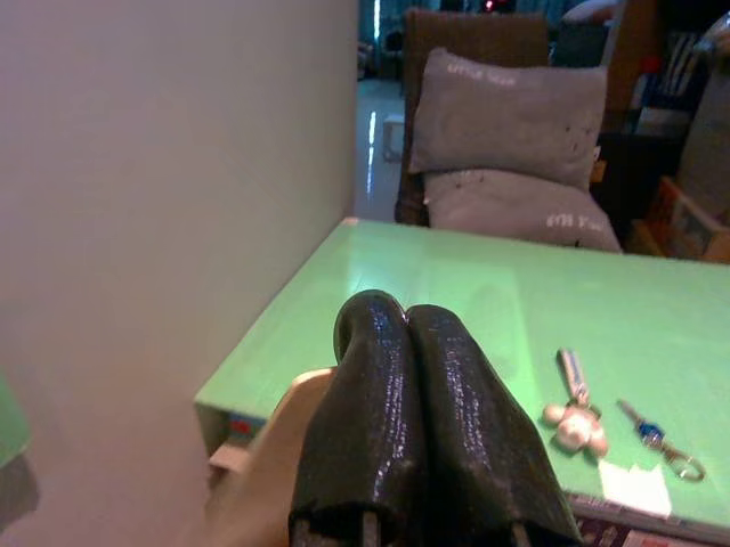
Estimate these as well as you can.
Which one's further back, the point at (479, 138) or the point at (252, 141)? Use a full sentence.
Between the point at (479, 138) and the point at (252, 141), the greater distance from the camera belongs to the point at (479, 138).
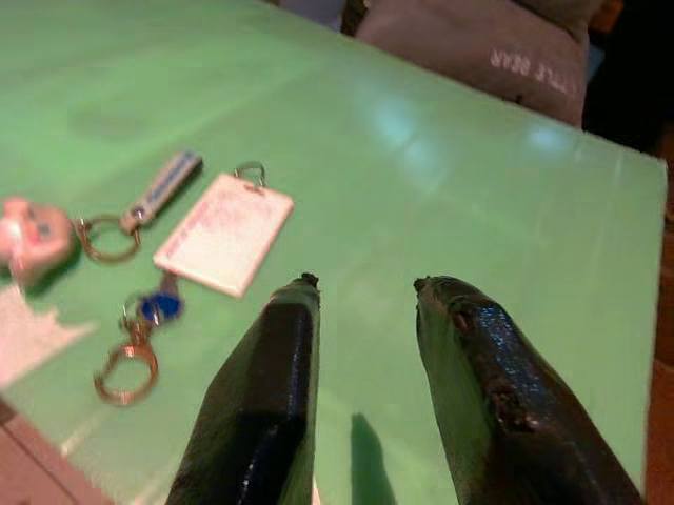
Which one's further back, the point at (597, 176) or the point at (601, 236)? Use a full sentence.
Between the point at (597, 176) and the point at (601, 236), the greater distance from the camera belongs to the point at (597, 176).
